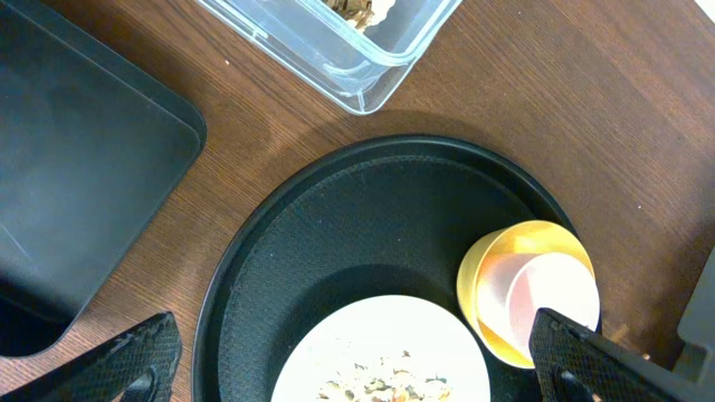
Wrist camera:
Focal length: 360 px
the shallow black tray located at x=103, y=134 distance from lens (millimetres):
260
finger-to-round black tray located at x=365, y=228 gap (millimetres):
214
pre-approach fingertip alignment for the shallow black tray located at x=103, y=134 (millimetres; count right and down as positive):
-184, -1
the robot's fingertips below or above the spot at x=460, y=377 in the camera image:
above
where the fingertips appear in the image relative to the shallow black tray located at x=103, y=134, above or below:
below
